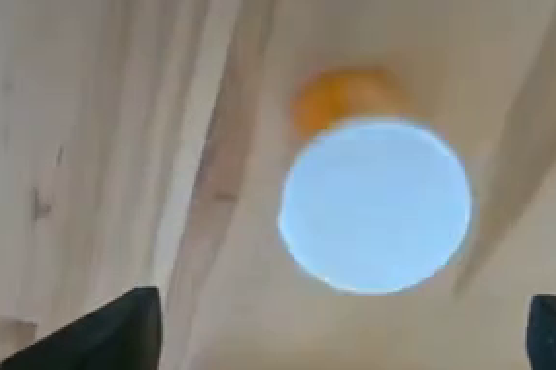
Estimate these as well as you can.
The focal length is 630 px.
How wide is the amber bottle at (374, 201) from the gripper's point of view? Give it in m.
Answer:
Close to 0.044 m.
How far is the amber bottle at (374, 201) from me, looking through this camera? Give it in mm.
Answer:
That's 149 mm.
